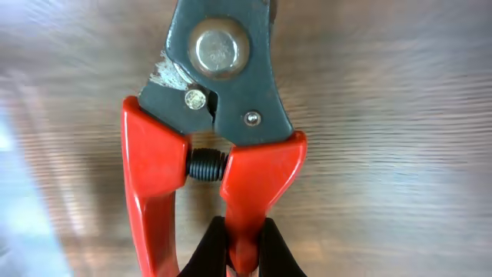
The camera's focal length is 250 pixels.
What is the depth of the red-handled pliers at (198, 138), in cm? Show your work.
Real size ≈ 5.3 cm
Edges: (122, 138), (305, 138)
Apparent size = 305 − 122 = 183 px
Distance = focal length × real size / apparent size = 250 × 5.3 / 183 = 7.2 cm
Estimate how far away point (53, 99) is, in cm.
10.3
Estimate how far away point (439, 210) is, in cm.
11.7
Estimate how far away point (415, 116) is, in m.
0.10
